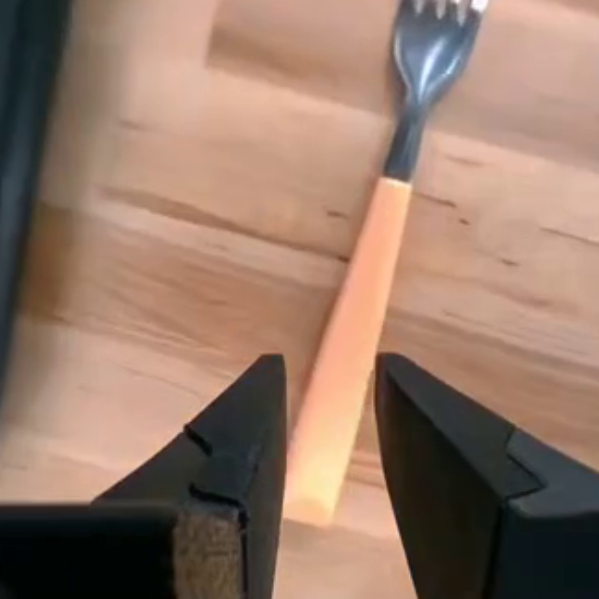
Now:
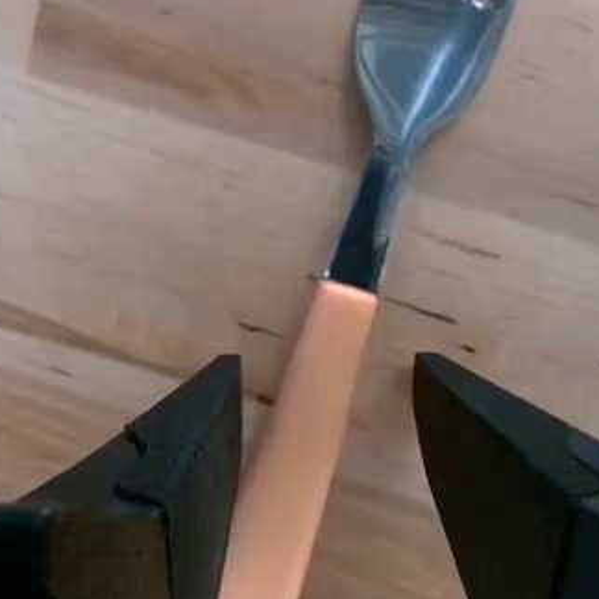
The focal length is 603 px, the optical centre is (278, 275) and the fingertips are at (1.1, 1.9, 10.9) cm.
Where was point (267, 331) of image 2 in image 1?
[344, 216]
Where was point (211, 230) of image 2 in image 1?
[310, 154]
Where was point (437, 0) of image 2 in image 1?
[437, 20]
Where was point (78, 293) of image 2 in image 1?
[231, 196]
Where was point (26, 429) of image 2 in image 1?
[197, 286]
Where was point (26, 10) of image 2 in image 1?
[205, 31]
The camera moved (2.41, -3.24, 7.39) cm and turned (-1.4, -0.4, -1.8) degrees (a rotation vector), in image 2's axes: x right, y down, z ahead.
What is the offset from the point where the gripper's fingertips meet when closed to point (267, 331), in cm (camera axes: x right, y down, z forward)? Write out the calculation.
Same point in image 1: (344, 216)
Lens distortion: small
With the camera's turn undone = (344, 216) rotated by (1.4, 0.4, 1.8) degrees = (351, 203)
Parallax in y = 203 − 331 = -128 px
Pixels from centre = 203 − 275 = -72 px
Depth = (focal length × move down − pixels from centre × move ahead) ÷ parallax = (603 × (-3.24) − (-72) × 7.39) ÷ (-128) = (-1953.72 − (-532.08)) ÷ (-128) = -1421.64 ÷ (-128) = 11.1 cm
Right of the camera = (x − centre x) × depth ÷ focal length = (267 − 278) × 11.1 ÷ 603 = -0.2 cm
Down from the camera = (y − centre y) × depth ÷ focal length = (331 − 275) × 11.1 ÷ 603 = 1.0 cm
Offset = (right, down, depth) − fingertips = (-0.2, 1.0, 11.1) − (1.1, 1.9, 10.9) = (-1.3, -0.9, 0.2) cm
Is that point where the fingertips would close? yes
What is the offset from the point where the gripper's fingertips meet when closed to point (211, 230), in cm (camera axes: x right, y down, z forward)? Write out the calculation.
Same point in image 1: (310, 154)
Lens distortion: small
With the camera's turn undone = (310, 154) rotated by (1.4, 0.4, 1.8) degrees = (318, 140)
Parallax in x = 318 − 211 = 107 px
Pixels from centre = 318 − 278 = 40 px
Depth = (focal length × move right − pixels from centre × move ahead) ÷ parallax = (603 × 2.41 − 40 × 7.39) ÷ 107 = (1453.23 − 295.6) ÷ 107 = 1157.63 ÷ 107 = 10.8 cm
Right of the camera = (x − centre x) × depth ÷ focal length = (211 − 278) × 10.8 ÷ 603 = -1.2 cm
Down from the camera = (y − centre y) × depth ÷ focal length = (230 − 275) × 10.8 ÷ 603 = -0.8 cm
Offset = (right, down, depth) − fingertips = (-1.2, -0.8, 10.8) − (1.1, 1.9, 10.9) = (-2.3, -2.7, -0.1) cm
Is that point where the fingertips would close? no
